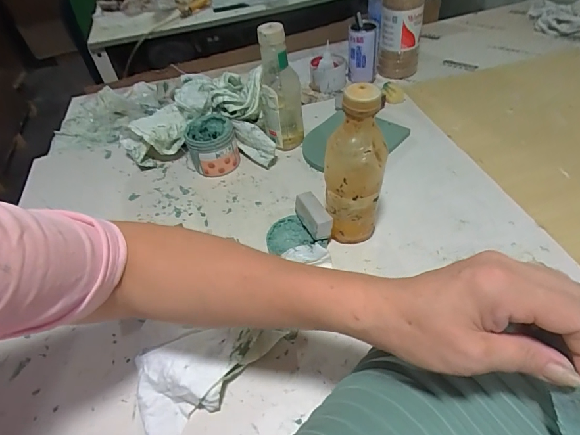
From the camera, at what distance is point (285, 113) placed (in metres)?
0.639

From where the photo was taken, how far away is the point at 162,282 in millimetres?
280

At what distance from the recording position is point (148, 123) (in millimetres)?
643

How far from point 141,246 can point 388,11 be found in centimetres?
72.7

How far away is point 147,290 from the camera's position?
282 millimetres

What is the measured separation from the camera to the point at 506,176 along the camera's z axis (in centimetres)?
58.6

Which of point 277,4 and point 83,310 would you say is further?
point 277,4

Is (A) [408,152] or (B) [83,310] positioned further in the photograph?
(A) [408,152]

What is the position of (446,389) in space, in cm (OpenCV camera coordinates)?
(10.6, 11.7, 24.8)

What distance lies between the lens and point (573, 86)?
73.0cm

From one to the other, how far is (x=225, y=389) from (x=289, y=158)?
0.401m

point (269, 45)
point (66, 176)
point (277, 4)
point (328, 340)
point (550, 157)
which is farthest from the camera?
point (277, 4)

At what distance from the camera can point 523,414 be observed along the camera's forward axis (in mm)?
233

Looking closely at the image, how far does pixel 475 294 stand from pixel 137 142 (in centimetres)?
60.8

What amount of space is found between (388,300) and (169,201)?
47.3 cm

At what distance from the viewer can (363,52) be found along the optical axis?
2.559 ft

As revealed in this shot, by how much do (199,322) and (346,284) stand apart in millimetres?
126

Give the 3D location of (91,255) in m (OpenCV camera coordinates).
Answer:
(-0.139, 0.026, 0.256)

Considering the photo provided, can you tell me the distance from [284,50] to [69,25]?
1.988m

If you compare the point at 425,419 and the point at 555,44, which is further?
the point at 555,44

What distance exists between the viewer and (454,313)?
0.201m

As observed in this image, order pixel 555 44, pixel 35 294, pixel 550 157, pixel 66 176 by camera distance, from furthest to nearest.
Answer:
pixel 555 44 > pixel 66 176 > pixel 550 157 > pixel 35 294

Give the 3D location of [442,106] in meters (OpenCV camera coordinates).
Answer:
(0.294, -0.213, 0.708)
